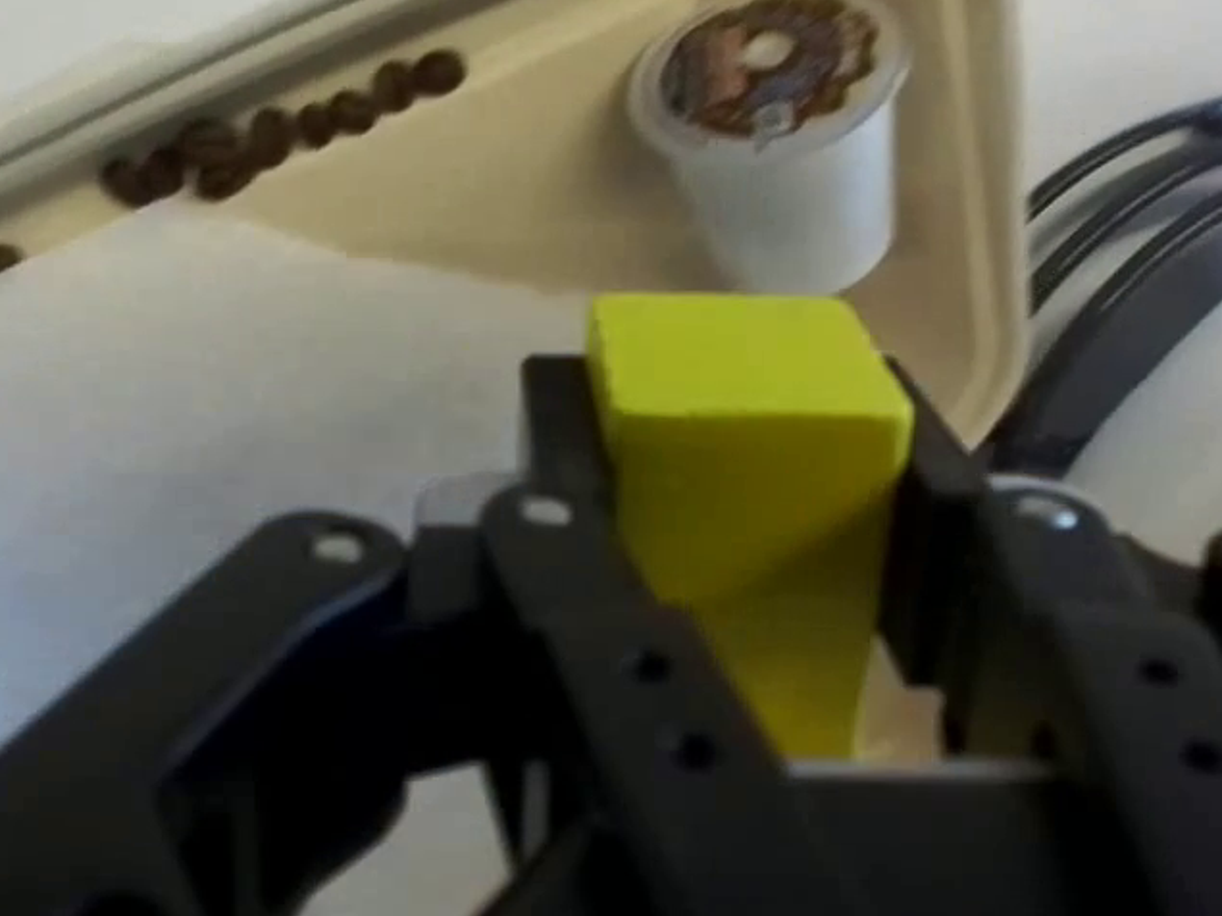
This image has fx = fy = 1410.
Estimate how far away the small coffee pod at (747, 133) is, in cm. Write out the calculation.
True span ≈ 4.7 cm
Opposite edges: (631, 123), (894, 147)
Span in pixels = √((894 − 631)² + (147 − 123)²) = 264 px
Depth = focal length × true span ÷ span in pixels = 1410 × 4.7 ÷ 264 = 25.1 cm
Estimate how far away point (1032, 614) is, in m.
0.107
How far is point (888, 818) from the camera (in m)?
0.092
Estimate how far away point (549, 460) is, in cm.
14.1
